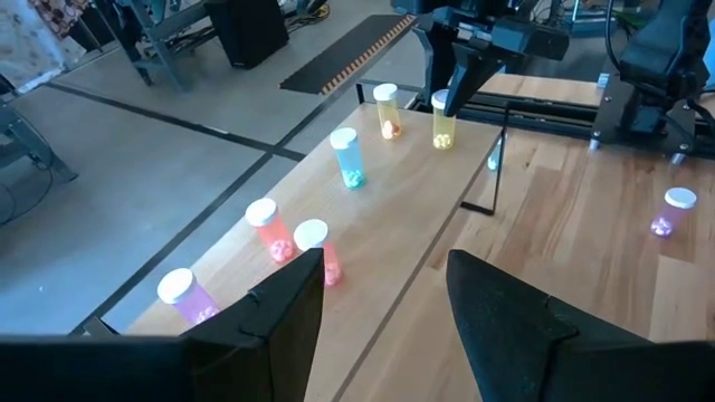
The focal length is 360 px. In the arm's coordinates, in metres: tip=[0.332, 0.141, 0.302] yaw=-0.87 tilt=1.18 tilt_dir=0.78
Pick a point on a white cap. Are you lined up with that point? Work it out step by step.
White cap: pixel (311, 230)
Spot straight below the gripper: below the picture
Error right in the picture ≈ -0.068 m
Error up in the picture ≈ 0.119 m
Picture right, in the arm's axes = (cos(yaw), sin(yaw)) = (cos(-0.87), sin(-0.87)) = (0.645, -0.764)
Picture up, in the arm's axes = (-sin(yaw), cos(yaw)) = (0.764, 0.645)
Move = error right × picture right + error up × picture up = -0.068 × (0.645, -0.764) + 0.119 × (0.764, 0.645) = (0.047, 0.129) m
Target = tip + move = (0.332, 0.141) + (0.047, 0.129) = (0.379, 0.270) m
Length of the move = √(0.047² + 0.129²) = 0.137 m
Lined up (within 0.02 m)? 0.137 ≥ 0.02, so no
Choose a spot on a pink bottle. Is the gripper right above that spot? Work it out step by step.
Pink bottle: pixel (182, 294)
Spot straight below the gripper: below the picture
Error right in the picture ≈ -0.159 m
Error up in the picture ≈ 0.075 m
Picture right, in the arm's axes = (cos(yaw), sin(yaw)) = (cos(-0.87), sin(-0.87)) = (0.645, -0.764)
Picture up, in the arm's axes = (-sin(yaw), cos(yaw)) = (0.764, 0.645)
Move = error right × picture right + error up × picture up = -0.159 × (0.645, -0.764) + 0.075 × (0.764, 0.645) = (-0.045, 0.170) m
Target = tip + move = (0.332, 0.141) + (-0.045, 0.170) = (0.287, 0.311) m
Length of the move = √((-0.045)² + 0.170²) = 0.176 m
Lined up (within 0.02 m)? 0.176 ≥ 0.02, so no
